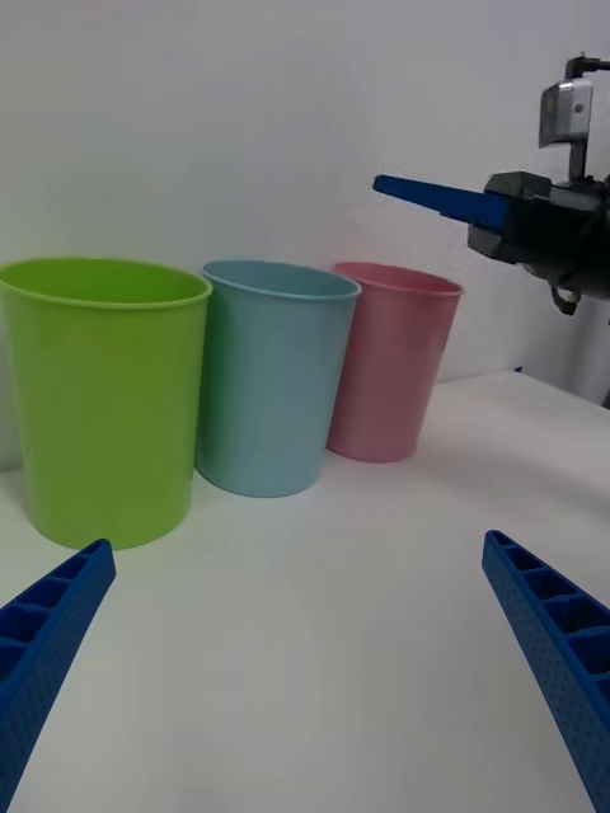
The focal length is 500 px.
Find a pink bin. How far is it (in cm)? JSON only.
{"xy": [399, 334], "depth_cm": 54.3}
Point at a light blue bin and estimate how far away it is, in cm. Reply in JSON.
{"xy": [273, 353], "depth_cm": 44.9}
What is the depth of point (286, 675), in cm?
33.6
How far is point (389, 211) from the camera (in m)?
0.683
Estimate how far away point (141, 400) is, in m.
0.377
